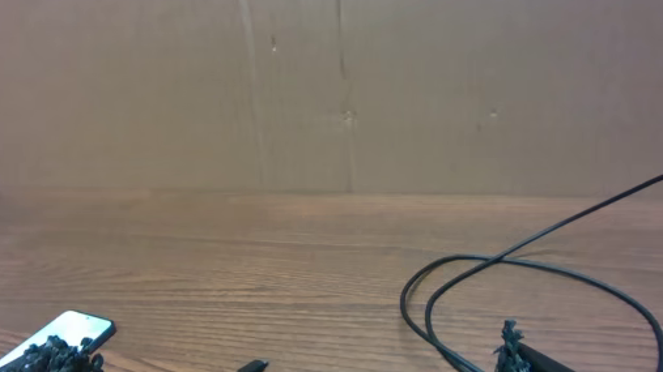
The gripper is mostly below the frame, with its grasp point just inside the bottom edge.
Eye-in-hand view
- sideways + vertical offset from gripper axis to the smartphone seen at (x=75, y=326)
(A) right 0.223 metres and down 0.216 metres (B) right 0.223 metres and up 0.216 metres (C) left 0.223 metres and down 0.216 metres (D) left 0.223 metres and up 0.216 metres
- C
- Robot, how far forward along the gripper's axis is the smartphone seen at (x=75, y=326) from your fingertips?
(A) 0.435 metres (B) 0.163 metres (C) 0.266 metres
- C
